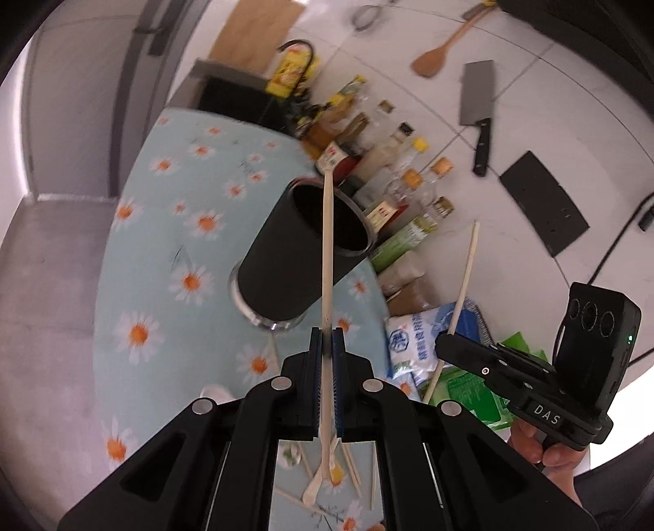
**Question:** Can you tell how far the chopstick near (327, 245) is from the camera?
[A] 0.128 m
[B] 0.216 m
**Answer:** [A] 0.128 m

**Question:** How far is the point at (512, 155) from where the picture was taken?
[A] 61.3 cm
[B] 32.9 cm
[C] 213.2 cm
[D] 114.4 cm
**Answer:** [B] 32.9 cm

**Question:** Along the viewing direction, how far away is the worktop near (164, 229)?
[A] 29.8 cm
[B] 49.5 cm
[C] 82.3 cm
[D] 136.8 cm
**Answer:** [A] 29.8 cm

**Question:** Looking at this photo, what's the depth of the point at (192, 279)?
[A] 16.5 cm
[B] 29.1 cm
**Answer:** [B] 29.1 cm

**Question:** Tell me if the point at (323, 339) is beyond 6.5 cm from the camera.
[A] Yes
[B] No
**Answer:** [A] Yes

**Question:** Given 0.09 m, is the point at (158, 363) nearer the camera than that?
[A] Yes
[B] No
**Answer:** [B] No

